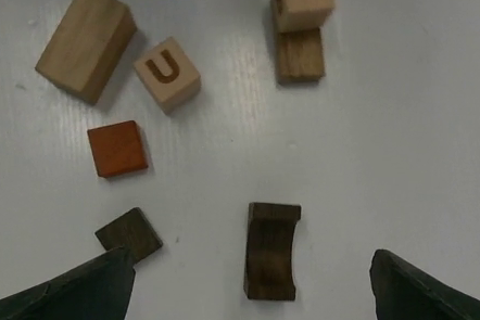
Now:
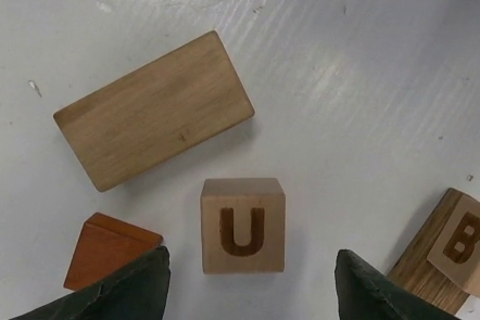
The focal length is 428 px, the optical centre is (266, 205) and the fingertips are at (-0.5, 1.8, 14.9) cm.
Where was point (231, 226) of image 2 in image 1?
[157, 70]
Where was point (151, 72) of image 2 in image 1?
[68, 18]
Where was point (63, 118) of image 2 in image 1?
[40, 66]
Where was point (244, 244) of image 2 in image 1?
[170, 74]
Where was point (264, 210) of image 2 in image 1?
[168, 50]
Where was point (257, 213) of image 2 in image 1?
[165, 53]
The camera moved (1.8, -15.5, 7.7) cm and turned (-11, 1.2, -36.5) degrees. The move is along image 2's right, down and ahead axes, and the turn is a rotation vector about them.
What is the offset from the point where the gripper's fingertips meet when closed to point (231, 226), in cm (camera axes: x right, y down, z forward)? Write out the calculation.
Match in image 1: (157, 70)
Lens distortion: small
Corrected for the turn = (157, 70) rotated by (11, -1.2, 36.5) degrees = (276, -70)
Shift in y = -70 − 226 = -296 px
Pixels from centre = -70 − 205 = -275 px
Depth = (focal length × move down − pixels from centre × move ahead) ÷ shift = (428 × (-15.5) − (-275) × 7.7) ÷ (-296) = (-6634 − (-2117.5)) ÷ (-296) = -4516.5 ÷ (-296) = 15.3 cm
Right of the camera = (x − centre x) × depth ÷ focal length = (231 − 266) × 15.3 ÷ 428 = -1.3 cm
Down from the camera = (y − centre y) × depth ÷ focal length = (226 − 205) × 15.3 ÷ 428 = 0.8 cm
Offset = (right, down, depth) − fingertips = (-1.3, 0.8, 15.3) − (-0.5, 1.8, 14.9) = (-0.8, -1.0, 0.4) cm
If I closed now, would that point be between the fingertips? maybe
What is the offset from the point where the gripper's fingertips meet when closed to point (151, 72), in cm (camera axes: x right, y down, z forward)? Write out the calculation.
Match in image 1: (68, 18)
Lens distortion: small
Corrected for the turn = (68, 18) rotated by (11, -1.2, 36.5) degrees = (230, -189)
Shift in y = -189 − 72 = -261 px
Pixels from centre = -189 − 205 = -394 px
Depth = (focal length × move down − pixels from centre × move ahead) ÷ shift = (428 × (-15.5) − (-394) × 7.7) ÷ (-261) = (-6634 − (-3033.8)) ÷ (-261) = -3600.2 ÷ (-261) = 13.8 cm
Right of the camera = (x − centre x) × depth ÷ focal length = (151 − 266) × 13.8 ÷ 428 = -3.7 cm
Down from the camera = (y − centre y) × depth ÷ focal length = (72 − 205) × 13.8 ÷ 428 = -4.3 cm
Offset = (right, down, depth) − fingertips = (-3.7, -4.3, 13.8) − (-0.5, 1.8, 14.9) = (-3.2, -6.1, -1.1) cm
If I closed now, would that point be between the fingertips? no
